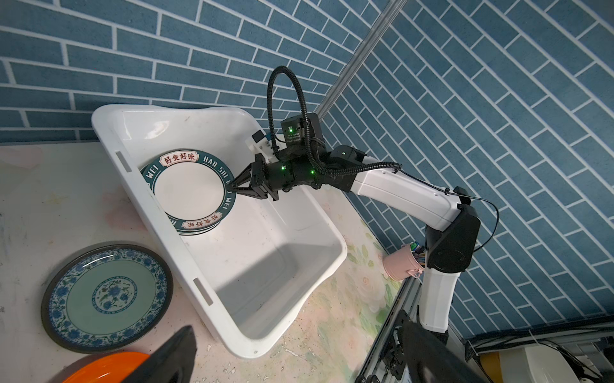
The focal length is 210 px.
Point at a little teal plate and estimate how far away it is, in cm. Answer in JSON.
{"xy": [107, 297], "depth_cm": 33.2}
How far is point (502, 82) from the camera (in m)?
0.585
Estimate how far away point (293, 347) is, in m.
0.449
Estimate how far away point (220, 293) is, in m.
0.422
